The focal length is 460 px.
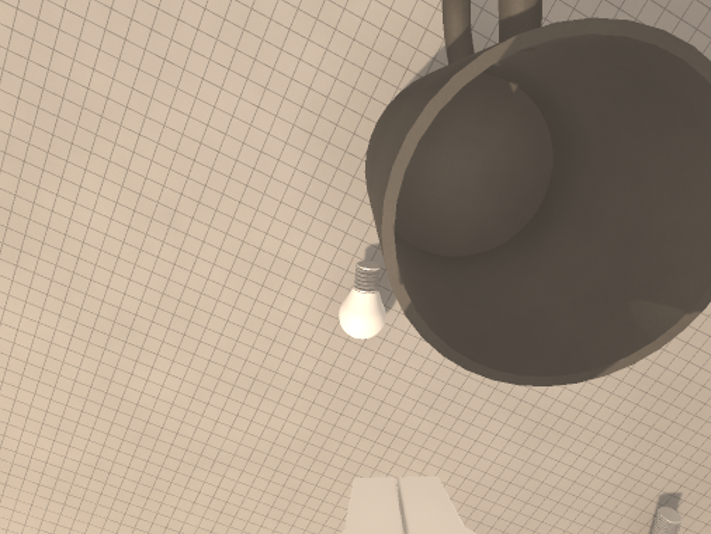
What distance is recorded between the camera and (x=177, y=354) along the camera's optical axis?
0.240 meters

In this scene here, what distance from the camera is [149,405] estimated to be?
249 millimetres

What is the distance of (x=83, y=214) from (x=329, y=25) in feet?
0.459

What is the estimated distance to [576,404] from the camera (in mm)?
253

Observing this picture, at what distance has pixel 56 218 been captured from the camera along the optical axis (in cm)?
21.6

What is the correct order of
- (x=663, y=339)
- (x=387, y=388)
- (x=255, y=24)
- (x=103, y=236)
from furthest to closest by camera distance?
(x=387, y=388)
(x=103, y=236)
(x=255, y=24)
(x=663, y=339)

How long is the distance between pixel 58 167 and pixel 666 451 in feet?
1.152

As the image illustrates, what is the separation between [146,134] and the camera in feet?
0.670

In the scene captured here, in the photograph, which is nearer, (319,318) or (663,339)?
(663,339)

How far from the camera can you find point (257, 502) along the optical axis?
27.2cm

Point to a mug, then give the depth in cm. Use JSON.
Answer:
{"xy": [550, 194], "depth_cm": 20.7}

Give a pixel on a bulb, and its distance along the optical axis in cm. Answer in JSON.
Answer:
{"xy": [363, 304], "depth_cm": 21.1}

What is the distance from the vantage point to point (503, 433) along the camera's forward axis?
0.259 metres

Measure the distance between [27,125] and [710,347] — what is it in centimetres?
34.8

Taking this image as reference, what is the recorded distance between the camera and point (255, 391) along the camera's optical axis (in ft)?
0.812

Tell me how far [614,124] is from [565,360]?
79mm

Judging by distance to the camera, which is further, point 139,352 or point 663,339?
point 139,352

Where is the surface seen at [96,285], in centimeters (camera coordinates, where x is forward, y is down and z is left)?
(22.7, 0.9, 12.7)

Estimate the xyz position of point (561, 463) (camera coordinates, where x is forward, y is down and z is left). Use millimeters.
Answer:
(266, 113, -119)
